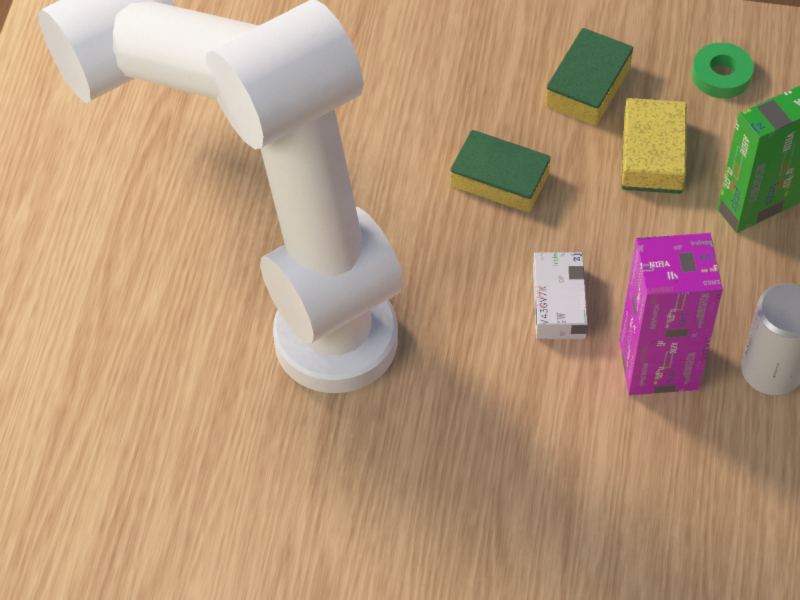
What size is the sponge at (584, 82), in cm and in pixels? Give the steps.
Physical size: about 10.7 cm
Endpoints: (566, 114), (610, 38)
Apparent size = sqrt((610 - 566)^2 + (114 - 38)^2) = 88 px
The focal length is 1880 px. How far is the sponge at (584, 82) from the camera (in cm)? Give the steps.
Depth = focal length * physical size / apparent size = 1880 * 10.7 / 88 = 228.6 cm
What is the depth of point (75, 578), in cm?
186.9
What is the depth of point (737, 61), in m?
2.206
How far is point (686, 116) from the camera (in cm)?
214.0
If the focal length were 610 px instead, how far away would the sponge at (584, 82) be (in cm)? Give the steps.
Depth = focal length * physical size / apparent size = 610 * 10.7 / 88 = 74.2 cm
